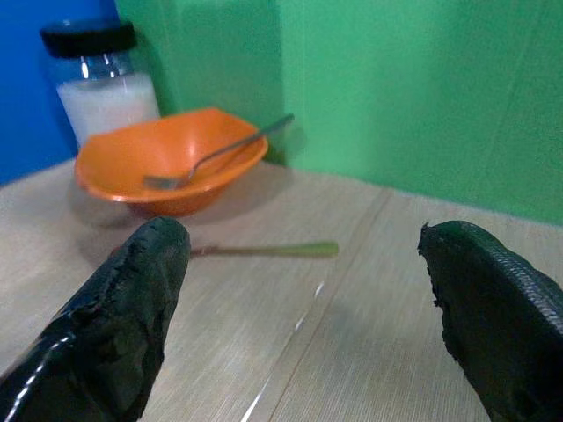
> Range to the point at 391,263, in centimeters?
approximately 31.3 centimeters
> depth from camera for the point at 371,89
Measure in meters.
approximately 0.346 meters
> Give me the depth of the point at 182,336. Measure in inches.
approximately 10.2 inches
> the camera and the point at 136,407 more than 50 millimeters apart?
yes
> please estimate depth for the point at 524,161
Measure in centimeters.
approximately 31.3 centimeters
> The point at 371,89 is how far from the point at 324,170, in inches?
approximately 4.5 inches
